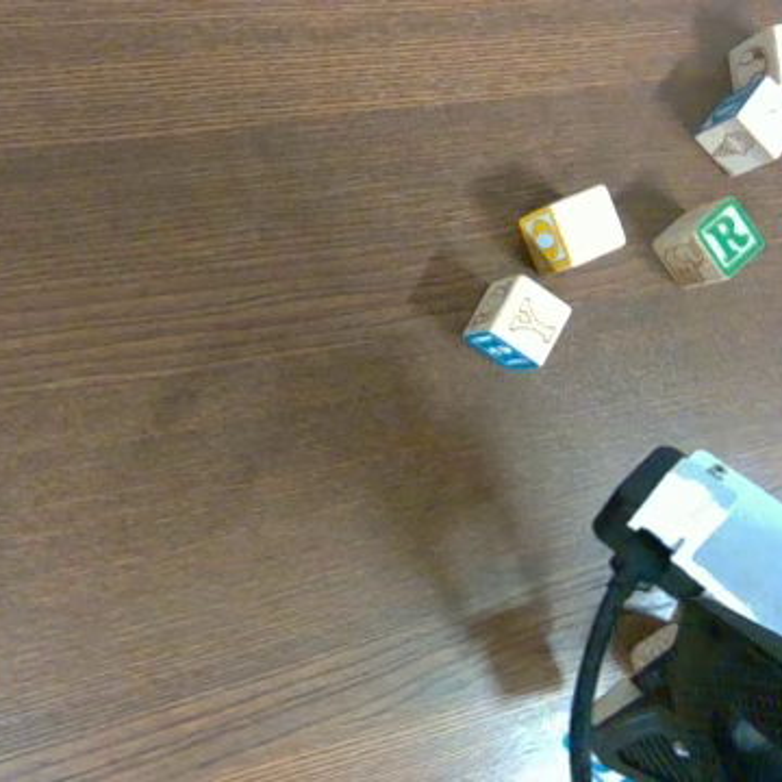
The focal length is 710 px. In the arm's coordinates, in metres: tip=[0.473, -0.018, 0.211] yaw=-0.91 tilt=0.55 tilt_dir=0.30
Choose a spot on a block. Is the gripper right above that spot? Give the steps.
Block: at (520, 316)
Where the gripper would land: (224, 494)
Gap right in the image ≈ 0.125 m
Gap up in the image ≈ 0.079 m
Image right, in the arm's axes = (cos(yaw), sin(yaw)) = (cos(-0.91), sin(-0.91)) = (0.614, -0.790)
Image up, in the arm's axes = (-sin(yaw), cos(yaw)) = (0.790, 0.614)
Move = gap right * image right + gap up * image up = 0.125 * (0.614, -0.790) + 0.079 * (0.790, 0.614) = (0.139, -0.050) m
New position = tip + move = (0.473, -0.018) + (0.139, -0.050) = (0.612, -0.068) m
Distance to move = sqrt(0.139^2 + (-0.050)^2) = 0.148 m
Lined up (within 0.02 m)? 0.148 >= 0.02, so no
